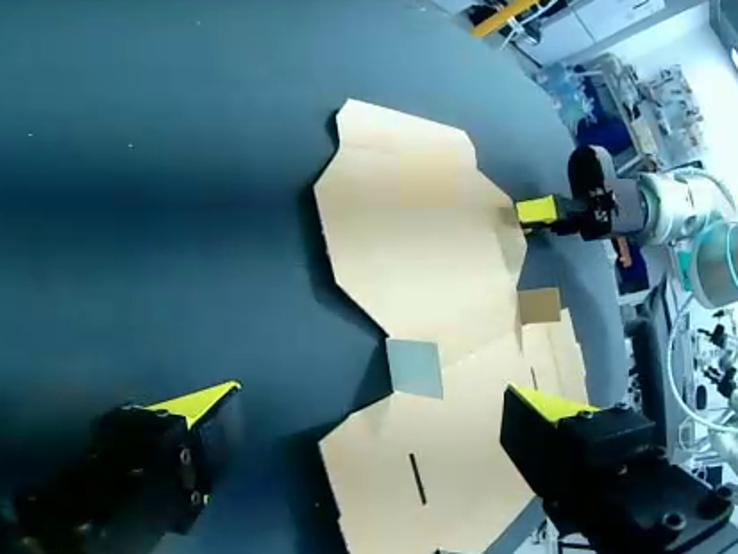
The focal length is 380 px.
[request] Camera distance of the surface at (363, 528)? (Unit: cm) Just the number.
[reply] 19.8
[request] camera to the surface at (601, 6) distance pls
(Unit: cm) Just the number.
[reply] 249.5
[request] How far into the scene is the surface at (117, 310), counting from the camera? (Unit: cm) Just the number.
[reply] 14.9
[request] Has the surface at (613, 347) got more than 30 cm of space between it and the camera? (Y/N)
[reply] Y
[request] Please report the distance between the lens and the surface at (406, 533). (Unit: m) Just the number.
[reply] 0.217
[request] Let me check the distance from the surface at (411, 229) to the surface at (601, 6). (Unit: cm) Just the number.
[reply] 412.5
